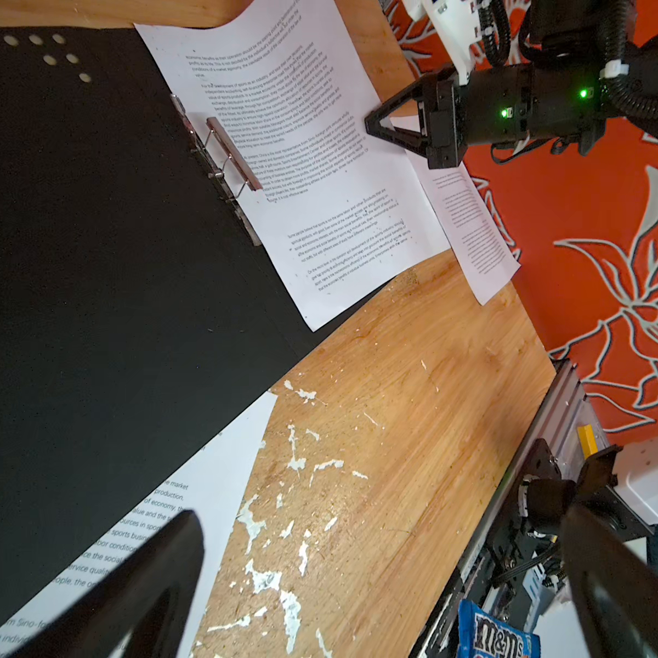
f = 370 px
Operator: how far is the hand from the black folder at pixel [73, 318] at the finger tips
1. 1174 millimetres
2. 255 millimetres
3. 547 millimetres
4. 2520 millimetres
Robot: 2
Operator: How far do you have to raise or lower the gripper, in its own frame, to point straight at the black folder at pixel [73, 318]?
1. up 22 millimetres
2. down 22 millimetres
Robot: 2
